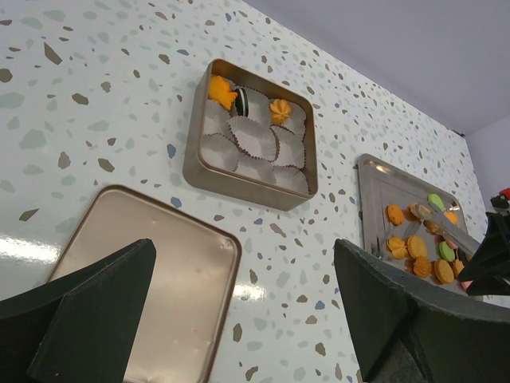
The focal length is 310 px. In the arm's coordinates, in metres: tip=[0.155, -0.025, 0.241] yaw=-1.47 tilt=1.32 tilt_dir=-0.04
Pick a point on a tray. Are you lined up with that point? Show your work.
Tray: at (197, 258)
Spot straight below the gripper: (144, 299)
Offset right in the picture ≈ 0.054 m
Offset up in the picture ≈ 0.051 m
Picture right, in the arm's axes = (cos(yaw), sin(yaw)) = (cos(-1.47), sin(-1.47)) = (0.101, -0.995)
Picture up, in the arm's axes = (-sin(yaw), cos(yaw)) = (0.995, 0.101)
Move = offset right × picture right + offset up × picture up = 0.054 × (0.101, -0.995) + 0.051 × (0.995, 0.101) = (0.056, -0.049) m
New position = tip + move = (0.155, -0.025) + (0.056, -0.049) = (0.211, -0.074) m
Distance to move = √(0.056² + (-0.049)²) = 0.074 m
Lined up (within 0.02 m)? 0.074 ≥ 0.02, so no
